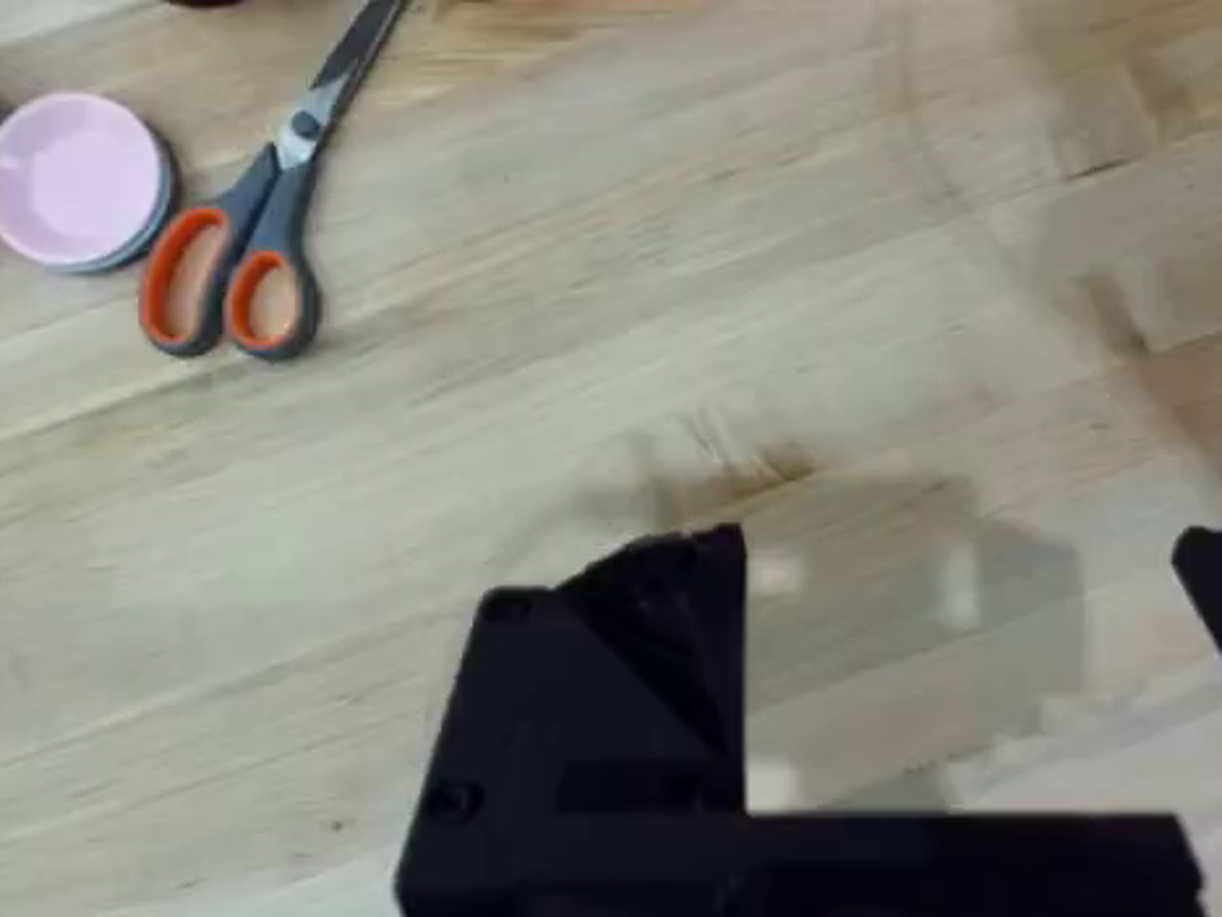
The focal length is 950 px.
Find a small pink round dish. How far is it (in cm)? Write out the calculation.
Location: (77, 178)
Endpoints: (29, 257), (126, 105)
Apparent size = √((126 − 29)² + (257 − 105)²) = 180 px
Real size ≈ 8.1 cm
Distance = focal length × real size ÷ apparent size = 950 × 8.1 ÷ 180 = 42.8 cm
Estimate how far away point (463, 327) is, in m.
0.438
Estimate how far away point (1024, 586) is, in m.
0.428
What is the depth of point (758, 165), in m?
0.447
